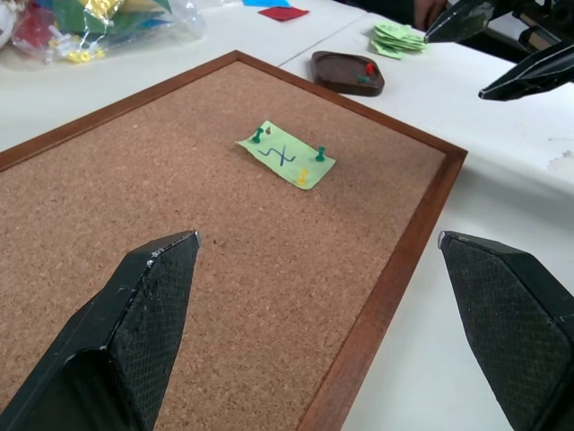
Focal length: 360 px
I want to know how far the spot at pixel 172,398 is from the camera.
approx. 172 millimetres

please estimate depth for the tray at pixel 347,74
approx. 442 millimetres

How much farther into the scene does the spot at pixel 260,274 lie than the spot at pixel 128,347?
approx. 164 millimetres

